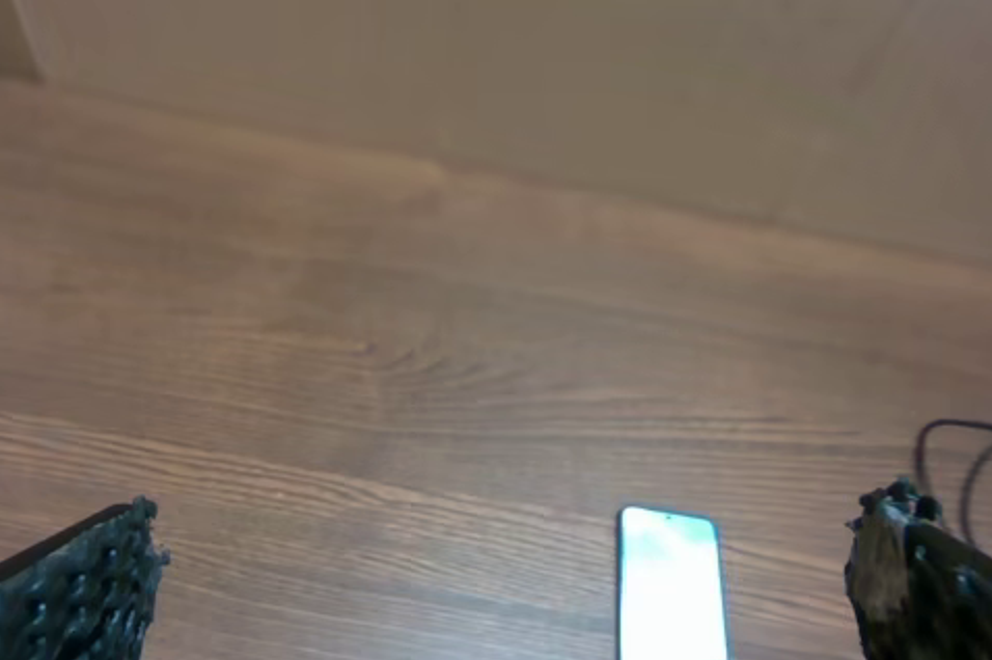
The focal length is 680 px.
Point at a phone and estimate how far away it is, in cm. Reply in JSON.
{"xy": [673, 611], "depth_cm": 47.4}
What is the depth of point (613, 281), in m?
0.667
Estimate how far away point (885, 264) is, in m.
0.740
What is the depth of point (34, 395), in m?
0.511
